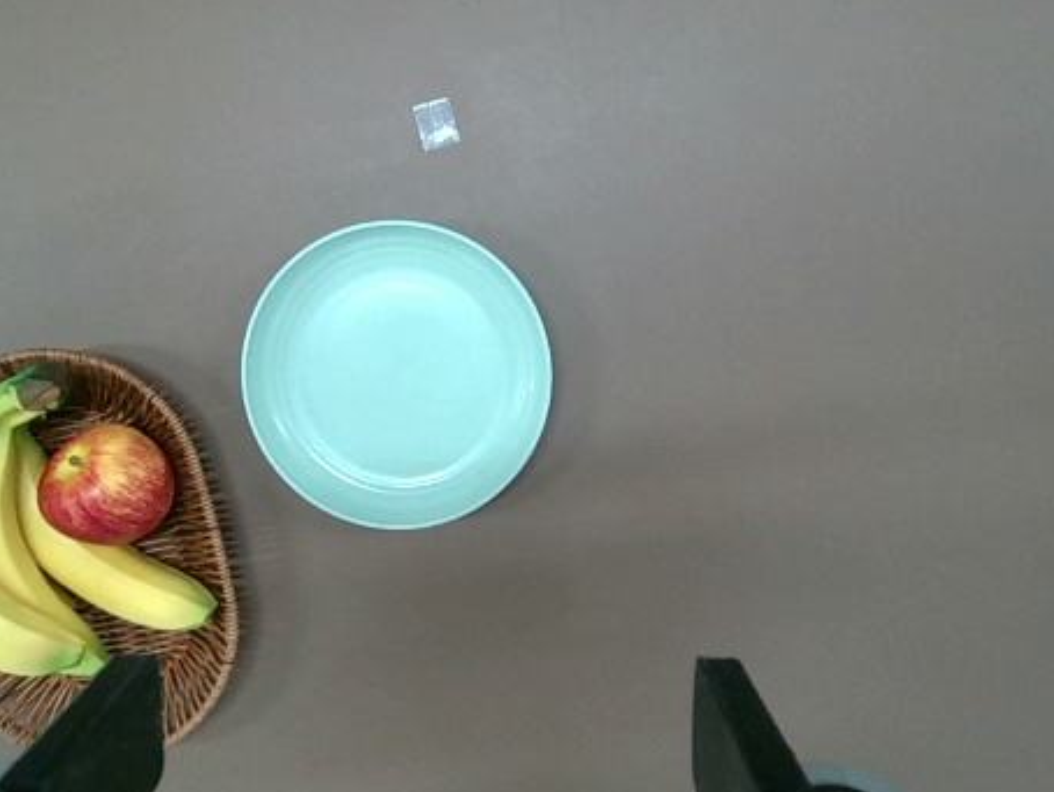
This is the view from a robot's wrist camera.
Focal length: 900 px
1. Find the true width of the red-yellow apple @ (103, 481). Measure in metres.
0.074 metres
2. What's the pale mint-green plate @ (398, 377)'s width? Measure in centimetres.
19.8 centimetres
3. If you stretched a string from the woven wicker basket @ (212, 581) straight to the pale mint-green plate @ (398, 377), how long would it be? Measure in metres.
0.184 metres
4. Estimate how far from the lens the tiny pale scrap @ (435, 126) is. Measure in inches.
22.9 inches
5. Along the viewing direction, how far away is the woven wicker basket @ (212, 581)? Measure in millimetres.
594 millimetres
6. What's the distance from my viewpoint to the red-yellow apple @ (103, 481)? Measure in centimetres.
54.3 centimetres
